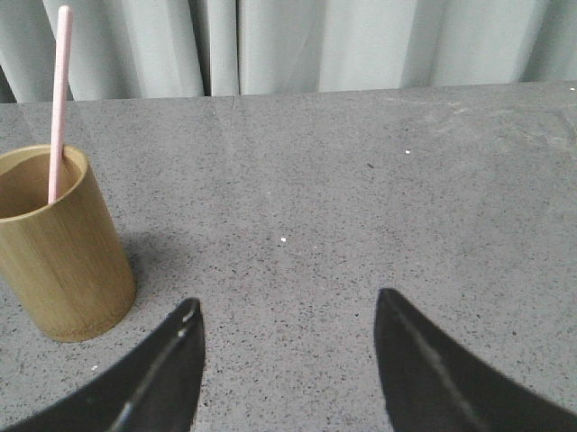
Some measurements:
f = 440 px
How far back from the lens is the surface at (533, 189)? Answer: roughly 18.5 inches
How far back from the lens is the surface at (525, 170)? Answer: roughly 19.5 inches
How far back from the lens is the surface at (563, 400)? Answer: roughly 11.8 inches
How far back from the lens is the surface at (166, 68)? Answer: roughly 24.6 inches
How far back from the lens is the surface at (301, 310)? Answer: roughly 14.1 inches
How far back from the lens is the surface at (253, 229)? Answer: roughly 17.1 inches
